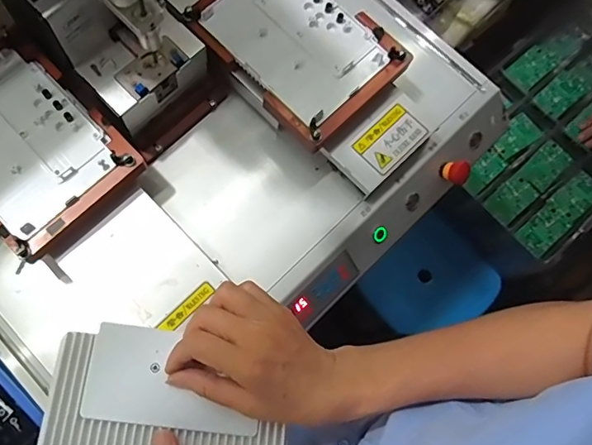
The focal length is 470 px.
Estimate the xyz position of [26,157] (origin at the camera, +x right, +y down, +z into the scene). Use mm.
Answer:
(-281, -68, 463)

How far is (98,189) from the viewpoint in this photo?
46.3 cm

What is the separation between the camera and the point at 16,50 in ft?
1.611

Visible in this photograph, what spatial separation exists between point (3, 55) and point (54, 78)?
0.057 metres

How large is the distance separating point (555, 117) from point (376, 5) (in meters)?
0.526

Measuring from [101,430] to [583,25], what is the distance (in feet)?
3.900

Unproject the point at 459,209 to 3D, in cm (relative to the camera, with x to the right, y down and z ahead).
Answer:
(33.4, -2.4, 102.3)

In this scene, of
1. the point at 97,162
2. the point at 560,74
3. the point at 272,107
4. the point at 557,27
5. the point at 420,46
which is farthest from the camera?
the point at 557,27

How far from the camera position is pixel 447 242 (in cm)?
101.8

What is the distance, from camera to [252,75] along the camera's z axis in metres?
0.525

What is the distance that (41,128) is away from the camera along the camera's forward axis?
473 millimetres

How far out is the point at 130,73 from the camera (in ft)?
1.600

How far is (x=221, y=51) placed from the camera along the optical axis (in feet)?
1.721

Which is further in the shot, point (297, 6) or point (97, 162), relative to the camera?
point (297, 6)

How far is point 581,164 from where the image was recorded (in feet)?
3.177

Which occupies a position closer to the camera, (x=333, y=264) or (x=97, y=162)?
(x=97, y=162)

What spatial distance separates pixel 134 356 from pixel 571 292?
132.1cm

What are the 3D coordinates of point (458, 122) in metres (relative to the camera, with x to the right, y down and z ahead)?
(0.197, -0.121, 0.613)

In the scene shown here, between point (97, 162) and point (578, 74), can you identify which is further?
point (578, 74)

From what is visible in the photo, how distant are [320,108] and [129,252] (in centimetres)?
25.7

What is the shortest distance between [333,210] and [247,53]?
0.201m

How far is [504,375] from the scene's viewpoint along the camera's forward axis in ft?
1.203

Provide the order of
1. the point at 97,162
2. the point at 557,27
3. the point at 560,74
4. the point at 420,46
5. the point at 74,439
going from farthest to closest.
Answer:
1. the point at 557,27
2. the point at 560,74
3. the point at 420,46
4. the point at 97,162
5. the point at 74,439
